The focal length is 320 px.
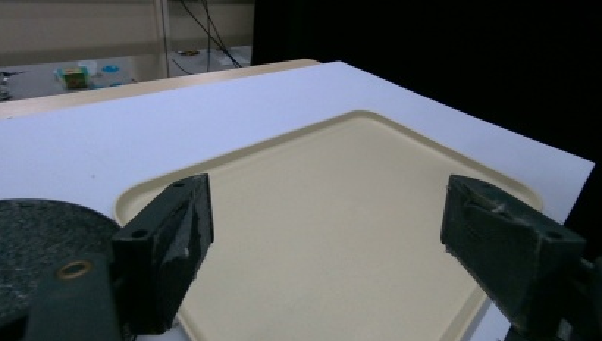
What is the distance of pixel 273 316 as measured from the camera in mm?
216

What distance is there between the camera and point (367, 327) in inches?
8.62

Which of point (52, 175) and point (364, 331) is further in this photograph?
point (52, 175)

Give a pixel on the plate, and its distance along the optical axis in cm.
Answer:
(27, 237), 22.5 cm

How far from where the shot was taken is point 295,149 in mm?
390

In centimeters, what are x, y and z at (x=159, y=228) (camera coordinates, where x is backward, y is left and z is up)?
(-6.1, 2.7, -1.1)

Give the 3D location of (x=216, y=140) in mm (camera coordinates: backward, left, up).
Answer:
(-384, 101, 36)

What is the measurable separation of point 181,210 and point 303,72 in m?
0.585

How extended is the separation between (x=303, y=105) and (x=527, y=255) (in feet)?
1.497

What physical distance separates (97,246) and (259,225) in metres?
0.122

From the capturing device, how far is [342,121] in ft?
1.501

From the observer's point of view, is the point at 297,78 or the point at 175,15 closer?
the point at 297,78

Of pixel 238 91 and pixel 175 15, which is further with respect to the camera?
pixel 175 15

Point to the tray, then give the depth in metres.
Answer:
[336, 215], 0.307 metres

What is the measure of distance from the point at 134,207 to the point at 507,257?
0.281m

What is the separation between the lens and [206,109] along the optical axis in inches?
17.41

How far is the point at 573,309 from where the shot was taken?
0.056m

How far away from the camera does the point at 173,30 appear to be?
123.6cm

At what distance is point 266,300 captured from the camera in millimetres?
224
